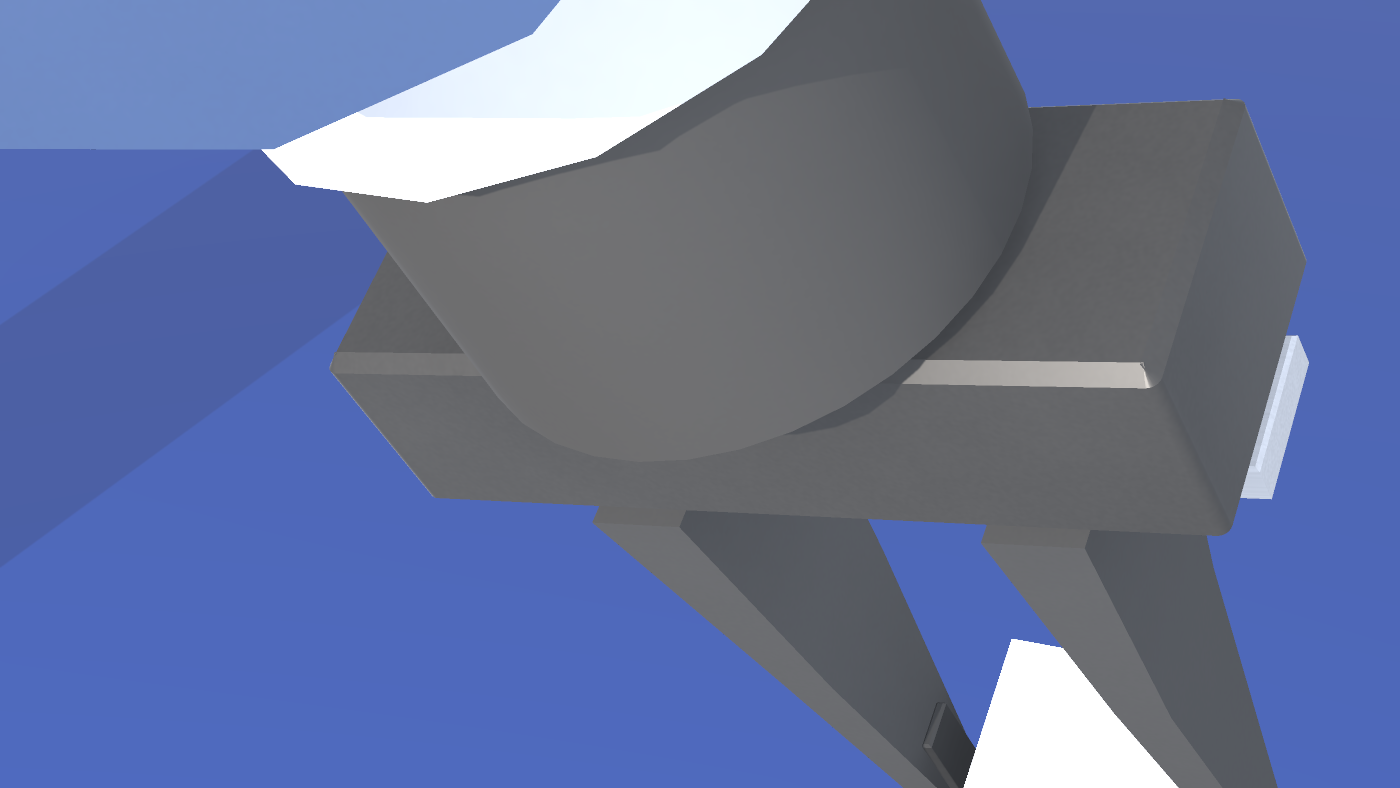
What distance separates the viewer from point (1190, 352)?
10.92 inches

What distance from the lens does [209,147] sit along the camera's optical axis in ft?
0.680

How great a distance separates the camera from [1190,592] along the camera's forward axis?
345mm

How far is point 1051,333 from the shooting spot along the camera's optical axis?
27.8 centimetres

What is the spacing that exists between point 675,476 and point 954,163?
62 millimetres

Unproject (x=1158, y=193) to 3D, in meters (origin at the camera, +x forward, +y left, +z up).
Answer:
(0.284, -0.049, 0.021)

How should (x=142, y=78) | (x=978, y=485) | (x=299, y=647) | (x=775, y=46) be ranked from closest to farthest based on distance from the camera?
(x=142, y=78), (x=775, y=46), (x=978, y=485), (x=299, y=647)

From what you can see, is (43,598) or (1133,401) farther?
(43,598)

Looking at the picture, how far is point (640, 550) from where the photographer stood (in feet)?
1.129

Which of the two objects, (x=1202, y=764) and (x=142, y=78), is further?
(x=1202, y=764)

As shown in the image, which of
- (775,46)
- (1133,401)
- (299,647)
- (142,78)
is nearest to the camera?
(142,78)

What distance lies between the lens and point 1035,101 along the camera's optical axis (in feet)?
3.642

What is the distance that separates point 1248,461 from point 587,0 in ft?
0.328

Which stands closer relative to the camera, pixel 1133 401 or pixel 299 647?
pixel 1133 401

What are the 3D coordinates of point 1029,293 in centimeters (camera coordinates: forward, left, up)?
(28.3, -3.5, 1.1)

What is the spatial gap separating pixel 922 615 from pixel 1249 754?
0.467 metres

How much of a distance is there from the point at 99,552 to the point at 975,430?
24.55 inches

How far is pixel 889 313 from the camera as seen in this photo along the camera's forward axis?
0.275 metres

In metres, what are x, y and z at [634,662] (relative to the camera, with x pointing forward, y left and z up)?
(0.821, 0.020, -0.082)

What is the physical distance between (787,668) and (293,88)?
7.03 inches

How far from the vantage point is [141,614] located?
2.762ft

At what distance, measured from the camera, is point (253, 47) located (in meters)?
0.202

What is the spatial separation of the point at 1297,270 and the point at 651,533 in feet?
0.286
